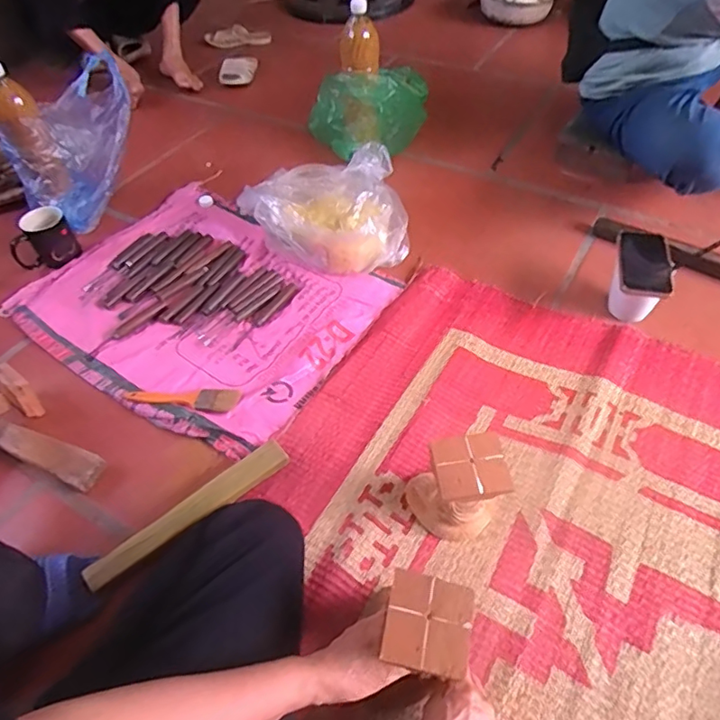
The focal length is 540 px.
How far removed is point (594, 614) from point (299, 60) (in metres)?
1.413

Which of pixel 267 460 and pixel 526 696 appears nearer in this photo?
pixel 526 696

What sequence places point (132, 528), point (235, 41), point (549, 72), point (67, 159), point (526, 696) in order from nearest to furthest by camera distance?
point (526, 696)
point (132, 528)
point (67, 159)
point (549, 72)
point (235, 41)

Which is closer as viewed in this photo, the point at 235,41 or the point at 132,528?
the point at 132,528

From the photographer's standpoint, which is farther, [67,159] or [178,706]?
[67,159]

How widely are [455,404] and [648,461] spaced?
0.908 ft

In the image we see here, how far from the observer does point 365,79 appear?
111.6 cm

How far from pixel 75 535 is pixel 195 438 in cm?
19.4

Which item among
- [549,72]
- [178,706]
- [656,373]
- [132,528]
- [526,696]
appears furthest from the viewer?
[549,72]

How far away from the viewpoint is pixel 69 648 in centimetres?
56.3

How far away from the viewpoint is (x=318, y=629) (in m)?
0.640

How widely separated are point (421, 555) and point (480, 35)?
164.2cm

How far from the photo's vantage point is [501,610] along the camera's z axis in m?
0.641

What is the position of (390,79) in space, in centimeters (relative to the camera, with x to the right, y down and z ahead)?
(6.4, -59.3, 111.9)

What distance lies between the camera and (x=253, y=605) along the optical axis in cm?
52.1

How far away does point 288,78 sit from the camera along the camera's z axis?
4.641ft

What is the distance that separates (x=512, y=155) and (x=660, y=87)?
325 mm

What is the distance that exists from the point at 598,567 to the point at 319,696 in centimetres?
38.0

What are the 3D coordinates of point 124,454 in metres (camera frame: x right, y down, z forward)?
(-0.340, 0.136, 0.780)

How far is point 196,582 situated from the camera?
0.543 m

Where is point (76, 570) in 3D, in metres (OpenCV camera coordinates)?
(-0.340, 0.252, 0.650)

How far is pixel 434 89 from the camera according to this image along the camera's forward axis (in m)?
1.373

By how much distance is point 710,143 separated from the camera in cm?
82.1
